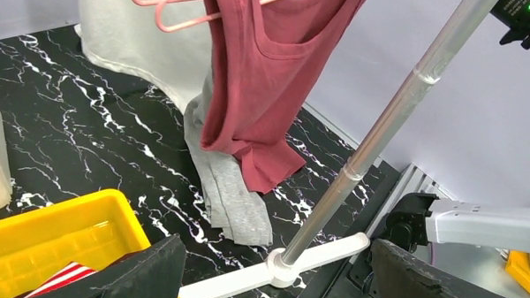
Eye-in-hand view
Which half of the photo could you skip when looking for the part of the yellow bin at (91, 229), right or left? right
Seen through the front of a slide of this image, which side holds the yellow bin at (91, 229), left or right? left
